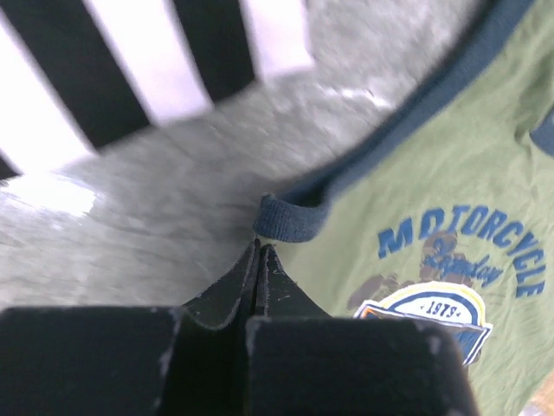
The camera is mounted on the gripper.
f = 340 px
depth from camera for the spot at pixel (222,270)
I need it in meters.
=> 0.210 meters.
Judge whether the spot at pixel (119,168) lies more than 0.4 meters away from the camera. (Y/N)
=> N.
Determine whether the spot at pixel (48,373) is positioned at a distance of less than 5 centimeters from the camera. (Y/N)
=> Y.
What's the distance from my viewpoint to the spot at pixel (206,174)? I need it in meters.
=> 0.184 meters.
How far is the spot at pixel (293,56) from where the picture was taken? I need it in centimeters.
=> 10.7 centimeters.
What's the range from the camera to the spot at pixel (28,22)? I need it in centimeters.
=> 7.9 centimeters.
